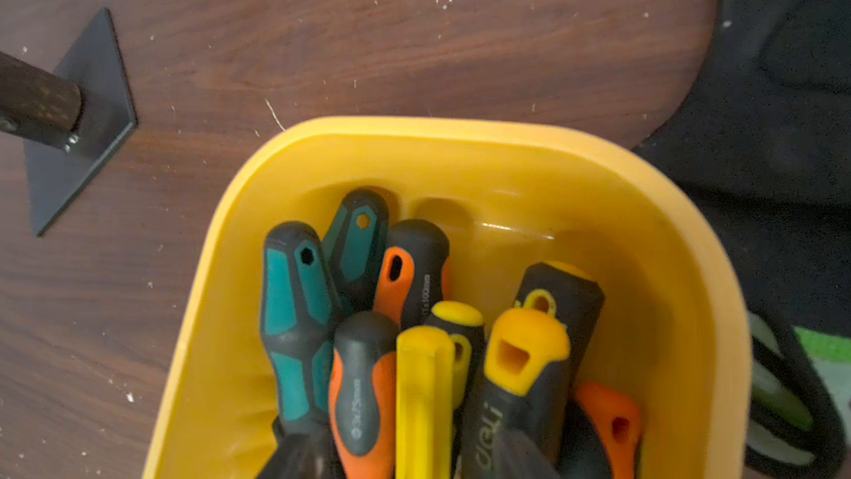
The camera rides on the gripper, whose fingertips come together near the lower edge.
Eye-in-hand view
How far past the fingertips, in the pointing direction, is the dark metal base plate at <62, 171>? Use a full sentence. Depth-wise, along the approach, the dark metal base plate at <62, 171> lies in front of the fingers by 11 inches.
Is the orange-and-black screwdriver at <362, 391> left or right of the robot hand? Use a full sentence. With respect to the fingers, the orange-and-black screwdriver at <362, 391> is located on the left.
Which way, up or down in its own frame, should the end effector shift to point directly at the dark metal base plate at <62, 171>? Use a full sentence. To aim directly at the dark metal base plate at <62, 171>, the end effector must shift, in its own frame, down.
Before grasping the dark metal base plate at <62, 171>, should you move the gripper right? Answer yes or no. no
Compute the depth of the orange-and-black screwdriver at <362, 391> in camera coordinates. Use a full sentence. From the viewpoint of this photo, the orange-and-black screwdriver at <362, 391> is 5 inches away.
